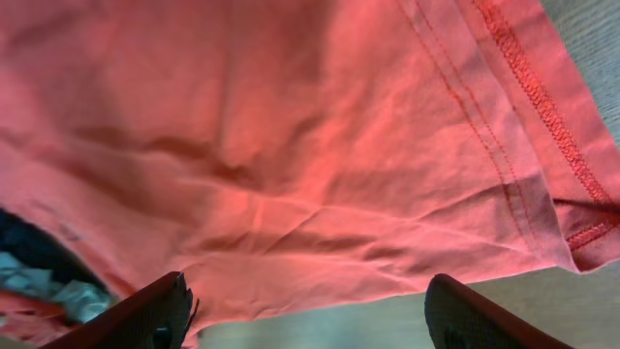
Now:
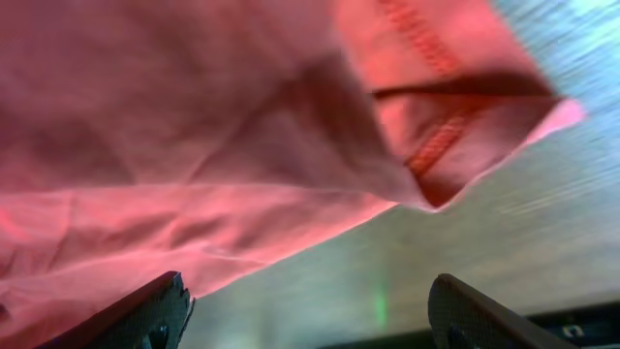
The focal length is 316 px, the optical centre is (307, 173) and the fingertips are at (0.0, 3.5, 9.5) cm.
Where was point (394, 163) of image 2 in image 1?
[560, 239]
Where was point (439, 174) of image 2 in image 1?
[584, 253]
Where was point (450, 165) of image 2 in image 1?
[593, 250]
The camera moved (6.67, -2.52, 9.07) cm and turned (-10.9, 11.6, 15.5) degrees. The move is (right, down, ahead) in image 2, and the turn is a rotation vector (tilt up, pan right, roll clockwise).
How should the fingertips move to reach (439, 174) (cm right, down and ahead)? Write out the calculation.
Match in image 1: (584, 253)
Lens distortion: too large to triangulate
Estimated depth ~ 10.3 cm
Right of the camera = (x - centre x) * depth / focal length = (439 - 307) * 10.3 / 316 = 4.3 cm
Down from the camera = (y - centre y) * depth / focal length = (174 - 173) * 10.3 / 316 = 0.0 cm
Offset = (right, down, depth) - fingertips = (4.3, 0.0, 10.3) - (0.0, 3.5, 9.5) = (4.3, -3.5, 0.8) cm
Between the fingers? no
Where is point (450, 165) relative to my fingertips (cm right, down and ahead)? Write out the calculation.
Match in image 1: (593, 250)
Lens distortion: too large to triangulate
Estimated depth ~ 10.1 cm
Right of the camera = (x - centre x) * depth / focal length = (450 - 307) * 10.1 / 316 = 4.6 cm
Down from the camera = (y - centre y) * depth / focal length = (165 - 173) * 10.1 / 316 = -0.3 cm
Offset = (right, down, depth) - fingertips = (4.6, -0.3, 10.1) - (0.0, 3.5, 9.5) = (4.6, -3.8, 0.6) cm
Between the fingers? no
